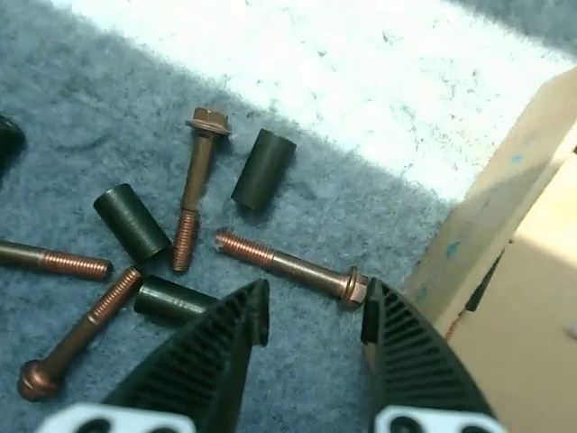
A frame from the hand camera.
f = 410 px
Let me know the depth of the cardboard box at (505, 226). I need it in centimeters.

around 14.4 cm

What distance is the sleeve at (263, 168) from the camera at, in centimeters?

around 17.7 cm

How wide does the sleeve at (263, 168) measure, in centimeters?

around 1.7 cm

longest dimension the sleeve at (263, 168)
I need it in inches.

around 1.3 in

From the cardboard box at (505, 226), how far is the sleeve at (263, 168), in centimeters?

around 9.7 cm

